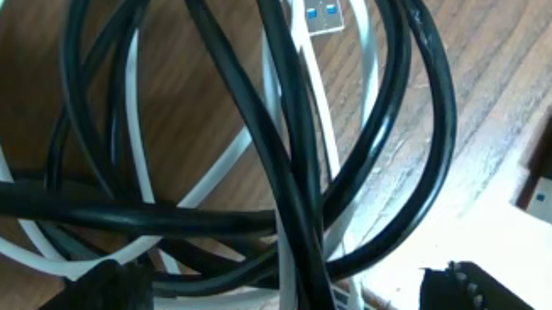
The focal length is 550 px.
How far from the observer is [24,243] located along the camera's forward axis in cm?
17.5

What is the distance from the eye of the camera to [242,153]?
0.173 metres

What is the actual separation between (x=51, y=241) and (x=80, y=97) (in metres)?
0.041

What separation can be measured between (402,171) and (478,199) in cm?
2.6

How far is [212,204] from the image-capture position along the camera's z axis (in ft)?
0.570

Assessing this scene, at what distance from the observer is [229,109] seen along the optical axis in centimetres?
17.3

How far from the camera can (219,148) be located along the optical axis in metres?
0.174

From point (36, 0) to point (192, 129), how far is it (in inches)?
2.49

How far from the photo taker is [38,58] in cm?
17.1

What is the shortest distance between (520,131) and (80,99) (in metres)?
0.135

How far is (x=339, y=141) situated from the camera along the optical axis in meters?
0.174

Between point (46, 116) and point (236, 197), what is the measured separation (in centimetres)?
6.4

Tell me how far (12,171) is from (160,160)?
45 mm

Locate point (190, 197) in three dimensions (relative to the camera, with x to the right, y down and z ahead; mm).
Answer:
(-26, 13, 172)

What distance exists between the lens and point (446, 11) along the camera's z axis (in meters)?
0.171

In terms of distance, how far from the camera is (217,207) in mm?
175

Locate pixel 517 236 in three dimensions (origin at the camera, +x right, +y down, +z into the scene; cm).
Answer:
(7.7, 2.6, 17.7)

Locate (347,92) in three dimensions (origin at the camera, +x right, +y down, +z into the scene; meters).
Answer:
(0.023, -0.020, 0.173)
